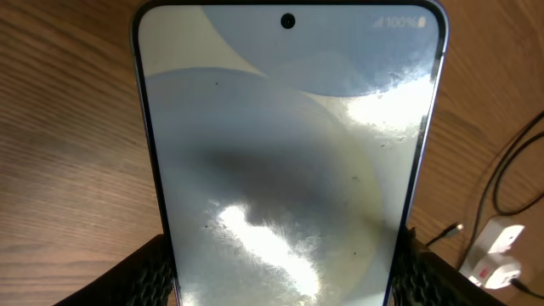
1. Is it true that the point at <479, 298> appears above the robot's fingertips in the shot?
no
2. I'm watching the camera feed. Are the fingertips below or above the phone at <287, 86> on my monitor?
below
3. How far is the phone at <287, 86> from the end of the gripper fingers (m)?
0.057 metres
